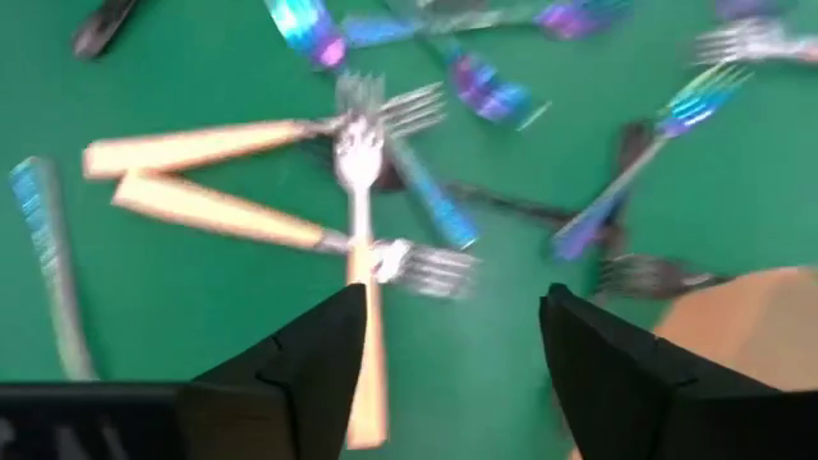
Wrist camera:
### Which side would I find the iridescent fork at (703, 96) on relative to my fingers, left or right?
Right.

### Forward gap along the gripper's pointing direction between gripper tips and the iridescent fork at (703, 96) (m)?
0.210 meters.

